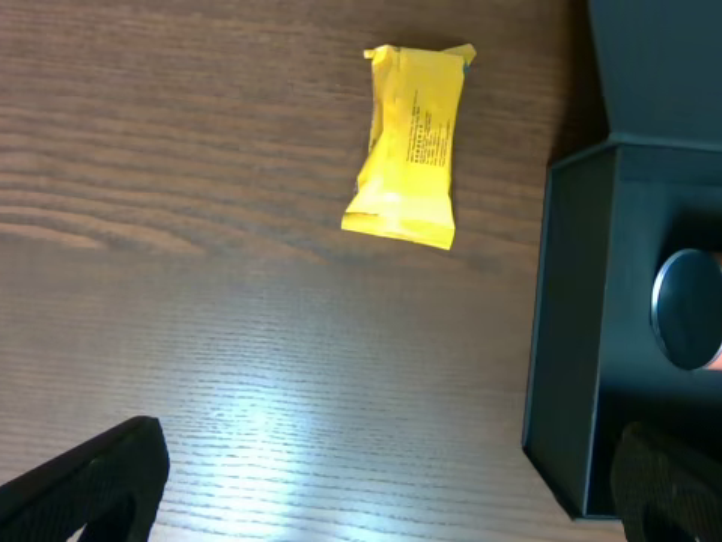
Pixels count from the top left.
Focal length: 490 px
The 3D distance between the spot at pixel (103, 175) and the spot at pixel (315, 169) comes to 12.8cm.
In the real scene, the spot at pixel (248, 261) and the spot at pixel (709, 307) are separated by 26.2cm, point to point.
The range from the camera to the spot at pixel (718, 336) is 24.1cm.
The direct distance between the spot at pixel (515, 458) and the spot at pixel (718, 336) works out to 13.9cm.
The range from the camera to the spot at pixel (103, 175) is 30.2cm.
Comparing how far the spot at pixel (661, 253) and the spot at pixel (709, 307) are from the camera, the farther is the spot at pixel (661, 253).
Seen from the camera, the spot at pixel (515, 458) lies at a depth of 30.9cm.
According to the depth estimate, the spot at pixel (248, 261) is 30.4cm from the camera.
